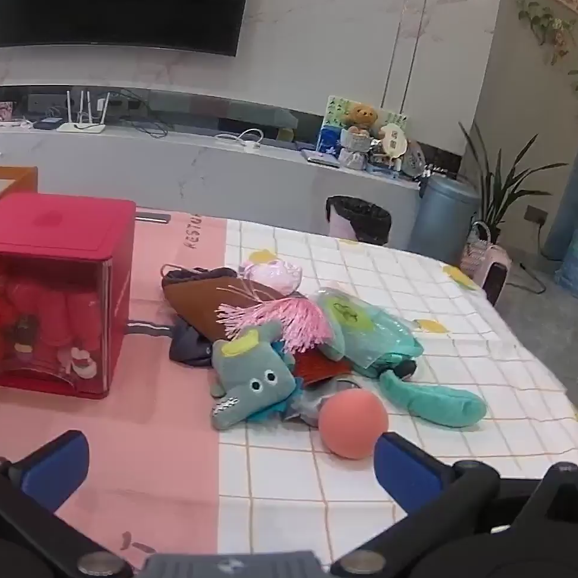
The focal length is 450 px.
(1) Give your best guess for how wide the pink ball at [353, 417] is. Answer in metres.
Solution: Close to 0.051 meters.
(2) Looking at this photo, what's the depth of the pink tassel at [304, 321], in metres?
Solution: About 0.382 meters from the camera.
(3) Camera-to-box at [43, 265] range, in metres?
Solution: It's roughly 0.272 meters from the lens.
